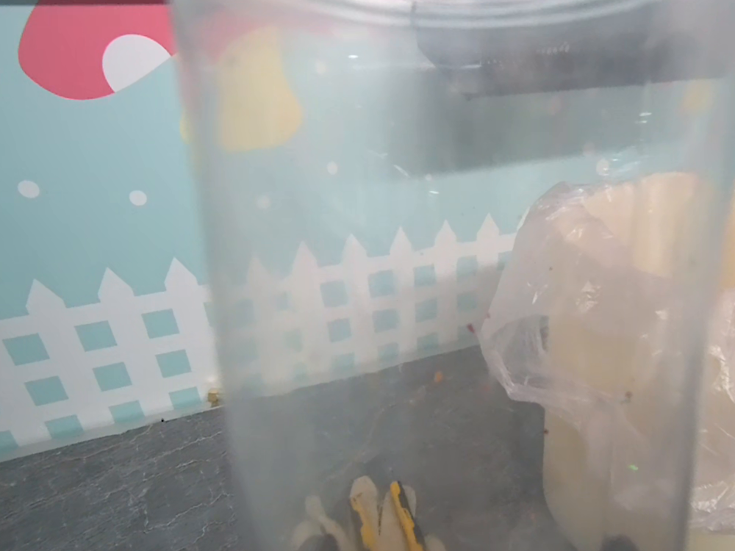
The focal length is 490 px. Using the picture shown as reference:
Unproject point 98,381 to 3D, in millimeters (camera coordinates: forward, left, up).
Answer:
(605, 281, -110)

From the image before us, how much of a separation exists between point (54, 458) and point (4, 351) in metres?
0.11

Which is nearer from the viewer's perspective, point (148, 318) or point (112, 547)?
point (112, 547)

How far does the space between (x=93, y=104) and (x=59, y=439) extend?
346 mm

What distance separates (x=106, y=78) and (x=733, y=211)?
55.1 centimetres

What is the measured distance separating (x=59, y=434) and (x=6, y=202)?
249mm

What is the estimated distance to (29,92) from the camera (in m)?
0.48

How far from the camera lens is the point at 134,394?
0.62 metres

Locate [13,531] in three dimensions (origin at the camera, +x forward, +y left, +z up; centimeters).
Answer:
(49.9, 29.9, -21.1)

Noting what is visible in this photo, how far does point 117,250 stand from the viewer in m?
0.55

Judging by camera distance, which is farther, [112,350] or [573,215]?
[112,350]

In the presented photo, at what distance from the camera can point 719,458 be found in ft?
0.59

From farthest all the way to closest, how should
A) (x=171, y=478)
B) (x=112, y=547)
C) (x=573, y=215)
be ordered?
1. (x=171, y=478)
2. (x=112, y=547)
3. (x=573, y=215)

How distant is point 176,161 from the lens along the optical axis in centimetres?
52.8

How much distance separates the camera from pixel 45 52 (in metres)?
0.48

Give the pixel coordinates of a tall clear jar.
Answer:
(458, 245)

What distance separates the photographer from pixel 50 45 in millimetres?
474

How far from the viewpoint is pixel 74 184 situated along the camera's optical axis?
0.52m
